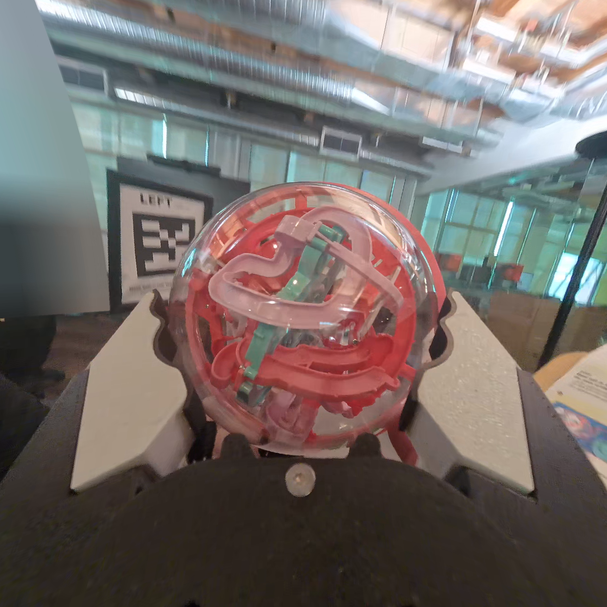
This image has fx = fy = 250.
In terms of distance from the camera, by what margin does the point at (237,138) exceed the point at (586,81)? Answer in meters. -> The point at (237,138) is 2.29 m farther back.
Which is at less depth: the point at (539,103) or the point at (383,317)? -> The point at (383,317) sits closer.
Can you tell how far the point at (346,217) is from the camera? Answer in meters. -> About 0.12 m from the camera.
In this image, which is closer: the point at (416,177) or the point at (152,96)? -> The point at (152,96), it seems.
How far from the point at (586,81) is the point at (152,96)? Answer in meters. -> The distance is about 5.03 m.
